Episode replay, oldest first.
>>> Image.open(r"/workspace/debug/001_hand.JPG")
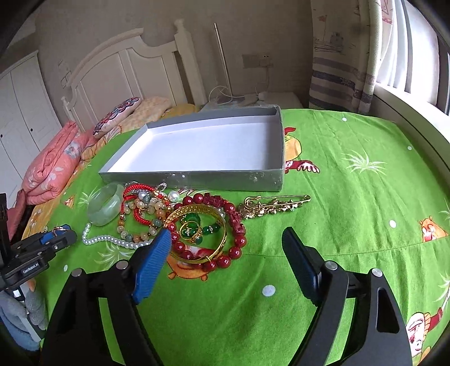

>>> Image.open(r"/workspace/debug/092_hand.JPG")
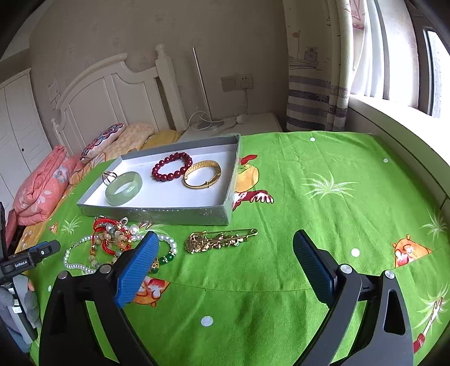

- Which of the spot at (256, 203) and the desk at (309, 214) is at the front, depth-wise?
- the desk at (309, 214)
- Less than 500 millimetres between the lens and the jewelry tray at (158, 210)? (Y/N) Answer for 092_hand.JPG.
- Y
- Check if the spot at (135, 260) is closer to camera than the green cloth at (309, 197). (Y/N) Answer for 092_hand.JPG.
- Y
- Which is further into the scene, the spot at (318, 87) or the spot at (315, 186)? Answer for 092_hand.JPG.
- the spot at (318, 87)
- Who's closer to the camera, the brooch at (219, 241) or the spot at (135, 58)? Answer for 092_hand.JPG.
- the brooch at (219, 241)
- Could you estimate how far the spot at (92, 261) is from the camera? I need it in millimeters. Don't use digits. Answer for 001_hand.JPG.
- one hundred fifty-five millimetres
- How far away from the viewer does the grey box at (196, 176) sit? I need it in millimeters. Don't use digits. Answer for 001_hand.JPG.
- one hundred eighty-seven millimetres
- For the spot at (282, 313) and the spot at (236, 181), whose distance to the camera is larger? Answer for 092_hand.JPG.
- the spot at (236, 181)
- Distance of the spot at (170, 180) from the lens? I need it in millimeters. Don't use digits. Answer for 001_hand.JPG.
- two hundred four millimetres
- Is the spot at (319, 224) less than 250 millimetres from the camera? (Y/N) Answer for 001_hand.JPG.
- Y
